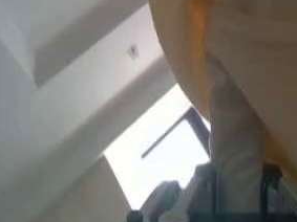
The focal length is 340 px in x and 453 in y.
The surface at (88, 167) vs the surface at (279, 16): is the first one nearer the camera? (yes/no) Answer: no
From this vantage point, how far off is the surface at (43, 170)? Round it. Answer in a sentence. Answer: That's 3.4m.
What depth does the camera see the surface at (241, 101) at? Round it. Answer in a sentence. Answer: I'd estimate 0.2m.
How far off is the surface at (23, 101) from the surface at (43, 170)? Round it. Tell me briefly. Answer: About 1.0m apart.
If I drew a straight line from the surface at (88, 167) to the surface at (221, 7), how long would it be? Round it. Answer in a sentence. Answer: My estimate is 3.5m.
